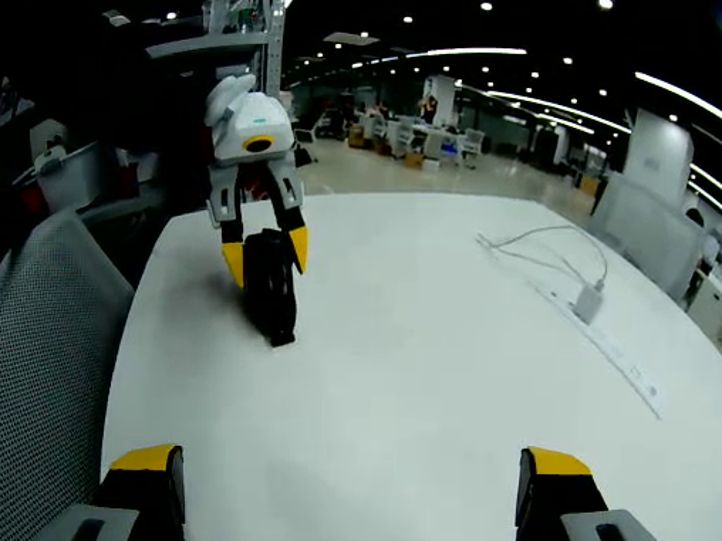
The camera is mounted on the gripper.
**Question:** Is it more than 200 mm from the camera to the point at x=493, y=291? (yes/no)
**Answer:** Yes

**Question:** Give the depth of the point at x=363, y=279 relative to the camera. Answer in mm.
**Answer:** 387 mm

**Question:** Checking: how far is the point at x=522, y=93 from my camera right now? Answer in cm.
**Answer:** 432.3 cm

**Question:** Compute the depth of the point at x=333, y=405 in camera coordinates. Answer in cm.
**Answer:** 22.5 cm

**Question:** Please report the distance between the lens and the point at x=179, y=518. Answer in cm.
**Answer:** 5.4 cm

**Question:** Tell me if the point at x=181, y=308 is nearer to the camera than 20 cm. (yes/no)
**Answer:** No

